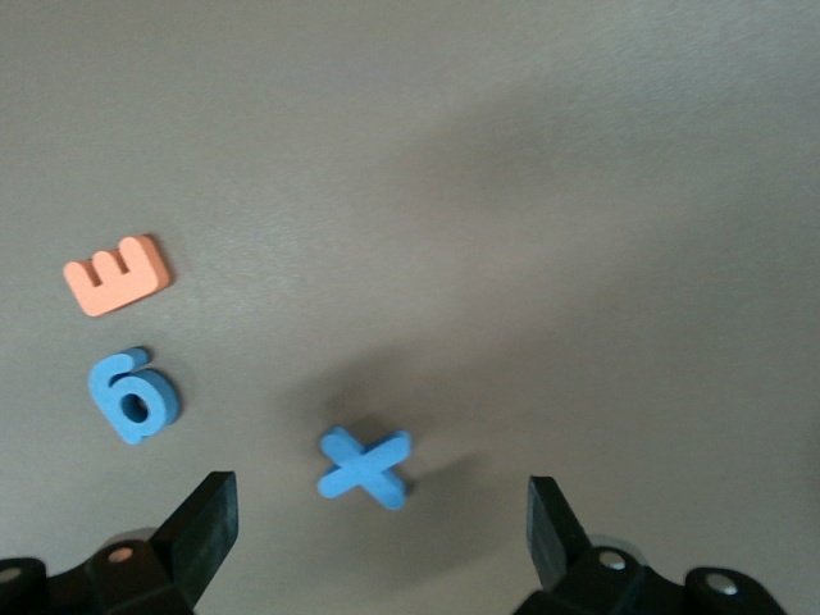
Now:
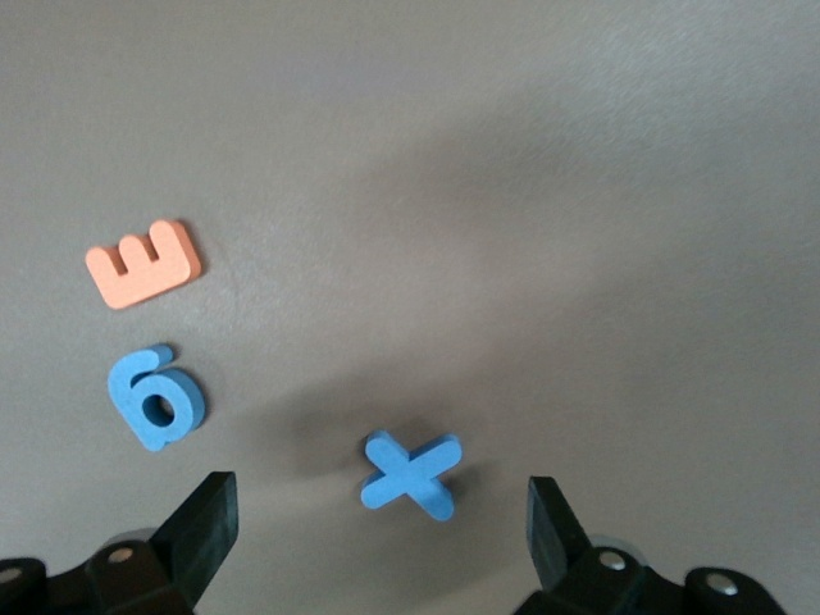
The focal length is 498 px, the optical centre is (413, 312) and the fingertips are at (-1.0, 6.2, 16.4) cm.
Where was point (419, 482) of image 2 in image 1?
[371, 474]
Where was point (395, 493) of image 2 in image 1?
[349, 484]
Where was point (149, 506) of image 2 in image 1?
[132, 494]
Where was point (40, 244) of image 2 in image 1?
[24, 257]
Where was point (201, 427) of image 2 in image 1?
[175, 422]
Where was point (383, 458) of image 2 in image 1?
[338, 452]
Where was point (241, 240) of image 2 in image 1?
[205, 251]
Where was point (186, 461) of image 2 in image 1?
[162, 454]
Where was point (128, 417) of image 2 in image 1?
[108, 413]
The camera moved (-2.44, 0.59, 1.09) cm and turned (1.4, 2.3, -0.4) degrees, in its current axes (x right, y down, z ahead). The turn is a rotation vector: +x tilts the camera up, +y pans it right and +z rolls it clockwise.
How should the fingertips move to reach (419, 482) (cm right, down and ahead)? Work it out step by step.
In image 1: (371, 474)
Lens distortion: small
Corrected for the turn = (371, 474) rotated by (-1.4, -2.3, 0.4) degrees = (349, 488)
Shift in x = 349 - 419 = -70 px
Pixels from centre = 349 - 413 = -64 px
Depth = (focal length * move right - pixels from centre * move ahead) / shift = (498 * (-2.44) - (-64) * 1.09) / (-70) = (-1215.12 - (-69.76)) / (-70) = -1145.36 / (-70) = 16.4 cm
Right of the camera = (x - centre x) * depth / focal length = (419 - 413) * 16.4 / 498 = 0.2 cm
Down from the camera = (y - centre y) * depth / focal length = (482 - 312) * 16.4 / 498 = 5.6 cm
From the fingertips = (right, down, depth) - fingertips = (0.2, 5.6, 16.4) - (-1.0, 6.2, 16.4) = (1.2, -0.6, 0.0) cm
Between the fingers? yes
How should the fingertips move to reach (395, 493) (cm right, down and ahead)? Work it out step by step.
In image 1: (349, 484)
Lens distortion: small
Corrected for the turn = (349, 484) rotated by (-1.4, -2.3, 0.4) degrees = (327, 498)
Shift in x = 327 - 395 = -68 px
Pixels from centre = 327 - 413 = -86 px
Depth = (focal length * move right - pixels from centre * move ahead) / shift = (498 * (-2.44) - (-86) * 1.09) / (-68) = (-1215.12 - (-93.74)) / (-68) = -1121.38 / (-68) = 16.5 cm
Right of the camera = (x - centre x) * depth / focal length = (395 - 413) * 16.5 / 498 = -0.6 cm
Down from the camera = (y - centre y) * depth / focal length = (493 - 312) * 16.5 / 498 = 6.0 cm
From the fingertips = (right, down, depth) - fingertips = (-0.6, 6.0, 16.5) - (-1.0, 6.2, 16.4) = (0.4, -0.2, 0.1) cm
Between the fingers? yes
